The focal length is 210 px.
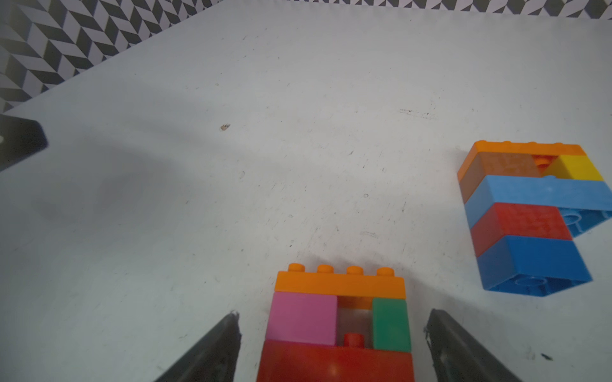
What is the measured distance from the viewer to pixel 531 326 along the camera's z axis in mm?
111

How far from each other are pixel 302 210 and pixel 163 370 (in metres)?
0.12

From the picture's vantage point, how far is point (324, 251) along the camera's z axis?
0.469 feet

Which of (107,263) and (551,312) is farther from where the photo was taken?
(107,263)

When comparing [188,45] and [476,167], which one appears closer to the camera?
[476,167]

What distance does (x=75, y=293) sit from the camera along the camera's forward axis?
0.14 metres

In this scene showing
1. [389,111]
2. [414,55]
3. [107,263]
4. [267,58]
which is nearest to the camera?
[107,263]

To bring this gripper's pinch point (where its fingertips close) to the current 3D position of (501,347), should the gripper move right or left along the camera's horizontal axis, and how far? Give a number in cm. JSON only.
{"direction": "right", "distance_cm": 8.6}

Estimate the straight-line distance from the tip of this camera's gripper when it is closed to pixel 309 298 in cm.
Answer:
1.4

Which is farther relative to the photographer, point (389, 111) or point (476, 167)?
point (389, 111)

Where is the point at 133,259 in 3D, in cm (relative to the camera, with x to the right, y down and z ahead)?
(-13.3, 4.0, 15.2)

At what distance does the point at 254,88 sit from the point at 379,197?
8.27 inches

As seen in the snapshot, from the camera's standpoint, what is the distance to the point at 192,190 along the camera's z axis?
183mm

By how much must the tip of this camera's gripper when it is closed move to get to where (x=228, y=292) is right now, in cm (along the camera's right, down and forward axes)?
(-6.3, 0.3, 3.9)

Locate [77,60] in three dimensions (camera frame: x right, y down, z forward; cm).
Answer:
(-39.9, -21.3, 35.1)

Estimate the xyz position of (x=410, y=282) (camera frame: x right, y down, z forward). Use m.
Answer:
(0.054, 0.046, 0.128)

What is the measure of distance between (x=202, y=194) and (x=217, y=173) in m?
0.02

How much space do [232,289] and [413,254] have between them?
0.12 metres

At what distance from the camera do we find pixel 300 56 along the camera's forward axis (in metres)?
0.31

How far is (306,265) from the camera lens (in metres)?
0.14

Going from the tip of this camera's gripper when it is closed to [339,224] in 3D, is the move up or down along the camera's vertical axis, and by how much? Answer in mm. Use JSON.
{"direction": "up", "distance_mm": 34}

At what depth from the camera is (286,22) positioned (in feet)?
1.27

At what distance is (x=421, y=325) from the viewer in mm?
115

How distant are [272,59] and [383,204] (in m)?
0.27

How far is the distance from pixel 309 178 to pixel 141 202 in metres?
0.15

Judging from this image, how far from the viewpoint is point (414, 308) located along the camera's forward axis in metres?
0.12

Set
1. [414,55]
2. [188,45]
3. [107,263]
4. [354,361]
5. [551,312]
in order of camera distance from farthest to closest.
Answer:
[188,45] → [414,55] → [107,263] → [551,312] → [354,361]
